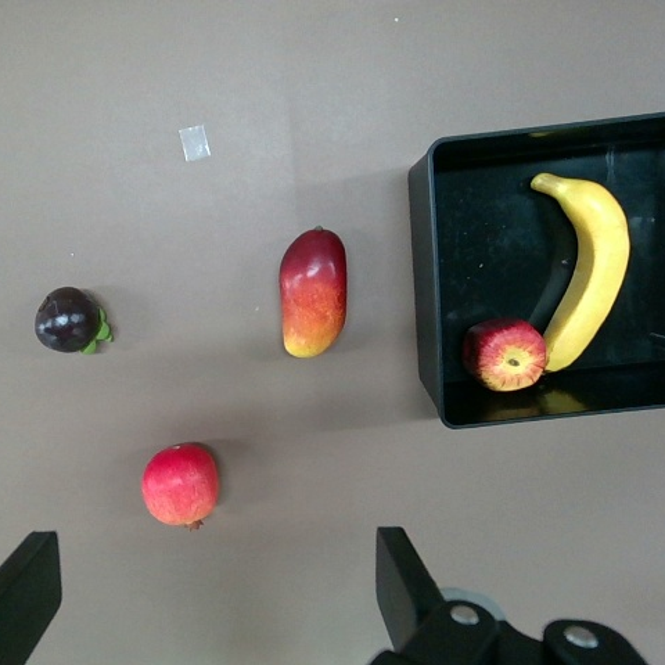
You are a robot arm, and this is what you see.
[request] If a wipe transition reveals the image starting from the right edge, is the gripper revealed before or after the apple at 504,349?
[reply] after
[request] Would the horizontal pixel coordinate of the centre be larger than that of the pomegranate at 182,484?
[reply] yes
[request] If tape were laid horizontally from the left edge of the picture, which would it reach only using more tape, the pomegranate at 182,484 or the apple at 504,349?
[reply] the apple
